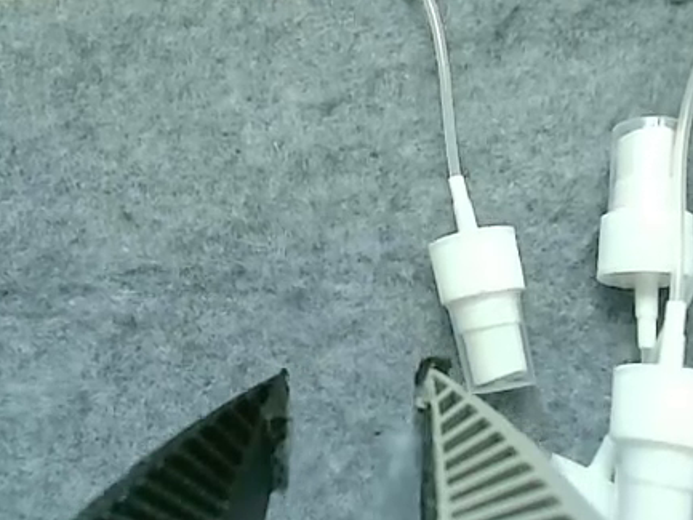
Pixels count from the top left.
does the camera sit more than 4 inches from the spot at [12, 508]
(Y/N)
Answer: Y
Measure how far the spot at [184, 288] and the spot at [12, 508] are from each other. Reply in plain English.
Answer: The distance from the spot at [184, 288] to the spot at [12, 508] is 3.2 inches.
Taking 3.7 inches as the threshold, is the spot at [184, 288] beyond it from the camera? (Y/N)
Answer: Y
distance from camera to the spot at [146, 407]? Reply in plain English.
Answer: The z-distance from the camera to the spot at [146, 407] is 8.1 inches.
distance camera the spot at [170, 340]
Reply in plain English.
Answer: In camera coordinates, the spot at [170, 340] has a depth of 8.2 inches.
